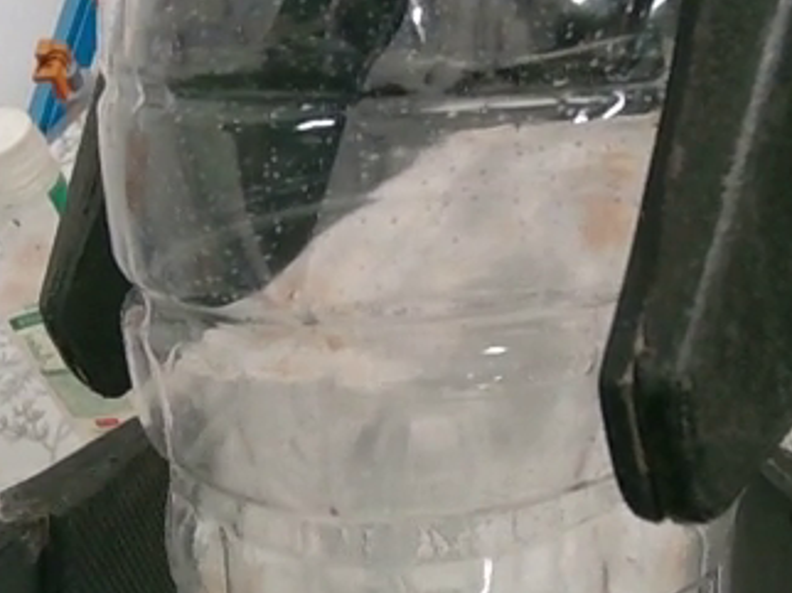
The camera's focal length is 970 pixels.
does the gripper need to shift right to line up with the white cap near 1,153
no

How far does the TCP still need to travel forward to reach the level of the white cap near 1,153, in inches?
Around 8.7 inches to go.

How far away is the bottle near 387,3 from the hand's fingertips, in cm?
Something like 8.8 centimetres.

